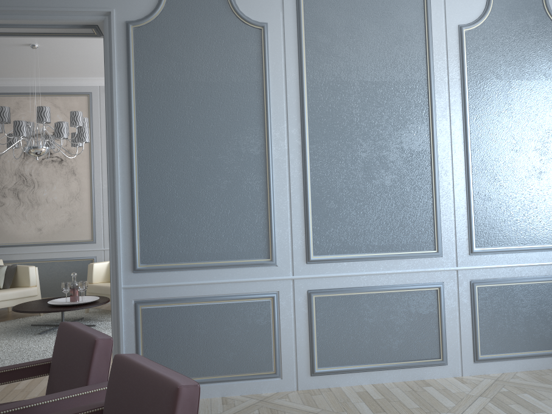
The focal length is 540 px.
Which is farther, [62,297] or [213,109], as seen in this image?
[62,297]

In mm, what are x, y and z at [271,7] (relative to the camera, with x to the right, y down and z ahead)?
(-26, -1193, 3201)

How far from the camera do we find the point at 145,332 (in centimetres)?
309

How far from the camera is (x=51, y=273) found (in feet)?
21.3

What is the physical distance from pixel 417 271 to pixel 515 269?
0.65m

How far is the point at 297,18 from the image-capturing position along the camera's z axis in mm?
3222

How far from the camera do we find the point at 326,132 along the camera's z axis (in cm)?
324

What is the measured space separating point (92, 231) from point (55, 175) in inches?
31.9

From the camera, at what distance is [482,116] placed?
337 centimetres

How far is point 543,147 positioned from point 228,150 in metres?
2.00

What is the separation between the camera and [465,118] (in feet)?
11.0

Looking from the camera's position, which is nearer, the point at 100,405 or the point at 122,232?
the point at 100,405

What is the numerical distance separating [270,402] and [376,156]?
1.55 m

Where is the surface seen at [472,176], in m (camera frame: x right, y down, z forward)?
(1.23, -0.19, 3.36)

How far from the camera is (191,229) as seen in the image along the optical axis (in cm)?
313

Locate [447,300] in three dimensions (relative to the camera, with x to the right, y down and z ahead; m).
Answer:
(1.05, 0.57, 3.33)

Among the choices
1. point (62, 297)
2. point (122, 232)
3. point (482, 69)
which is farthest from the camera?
point (62, 297)

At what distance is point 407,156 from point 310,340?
1.25 m

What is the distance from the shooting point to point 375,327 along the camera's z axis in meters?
3.26

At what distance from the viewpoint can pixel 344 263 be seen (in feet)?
10.6

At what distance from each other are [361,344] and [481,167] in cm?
132

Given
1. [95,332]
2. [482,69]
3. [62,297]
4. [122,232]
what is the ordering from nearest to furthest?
[95,332], [122,232], [482,69], [62,297]
